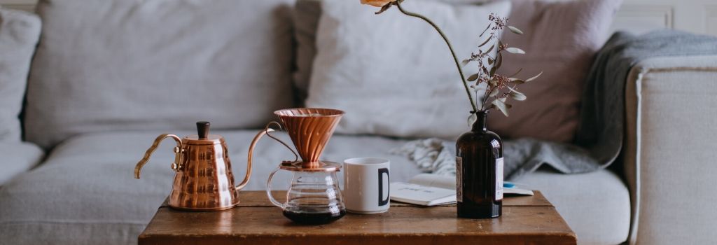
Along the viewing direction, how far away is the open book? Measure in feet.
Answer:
6.9 feet
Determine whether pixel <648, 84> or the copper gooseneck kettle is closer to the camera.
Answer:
the copper gooseneck kettle
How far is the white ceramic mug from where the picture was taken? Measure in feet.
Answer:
6.3 feet
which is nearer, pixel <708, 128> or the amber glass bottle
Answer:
the amber glass bottle
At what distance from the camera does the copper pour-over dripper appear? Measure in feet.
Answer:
6.1 feet
